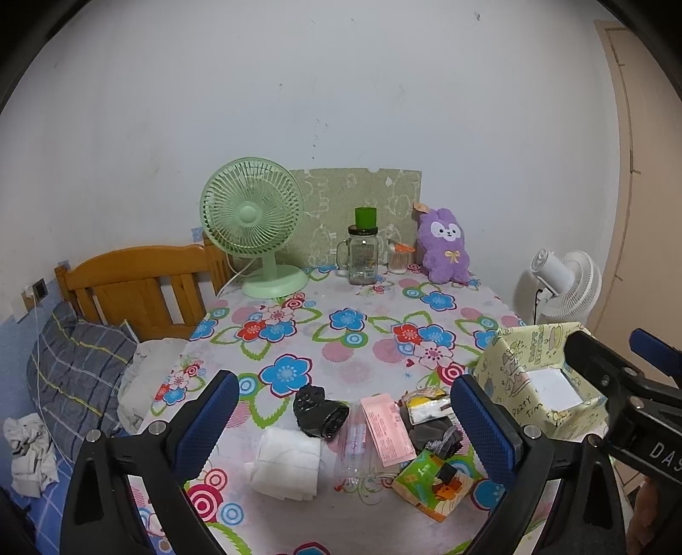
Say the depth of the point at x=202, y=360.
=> 40.9 centimetres
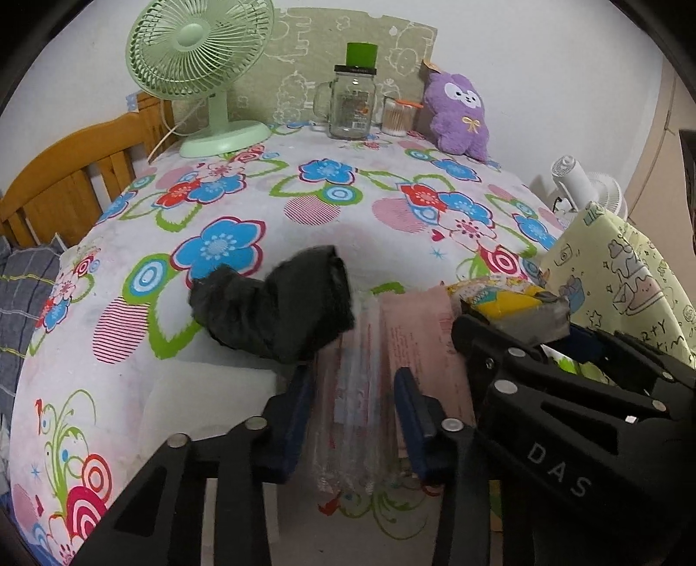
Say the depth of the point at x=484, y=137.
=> 41.9 centimetres
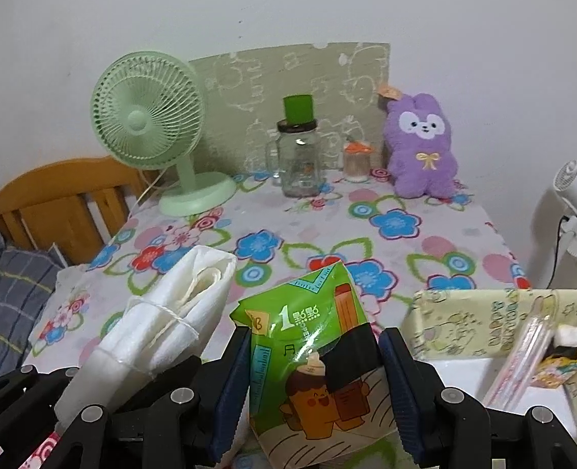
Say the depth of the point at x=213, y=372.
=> 8.8 centimetres
